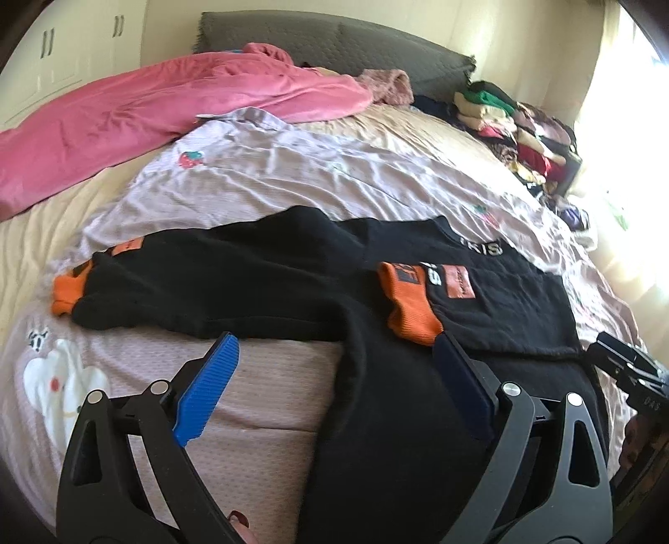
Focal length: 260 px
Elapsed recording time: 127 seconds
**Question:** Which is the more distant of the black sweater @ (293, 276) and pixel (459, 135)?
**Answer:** pixel (459, 135)

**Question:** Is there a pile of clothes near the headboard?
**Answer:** Yes, a pile of clothes in various colours is near the headboard.

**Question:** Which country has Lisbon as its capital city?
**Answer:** Lisbon is the capital city of Portugal.

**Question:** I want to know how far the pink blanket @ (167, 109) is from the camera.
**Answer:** 442 mm

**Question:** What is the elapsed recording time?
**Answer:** The elapsed recording time is 127 seconds.

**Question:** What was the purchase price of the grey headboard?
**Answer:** The price of the headboard cannot be determined from the photo.

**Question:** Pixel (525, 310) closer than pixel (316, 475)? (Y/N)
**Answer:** N

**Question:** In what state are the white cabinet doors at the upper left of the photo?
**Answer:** The white cabinet doors are shut.

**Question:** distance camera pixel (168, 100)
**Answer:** 445 mm

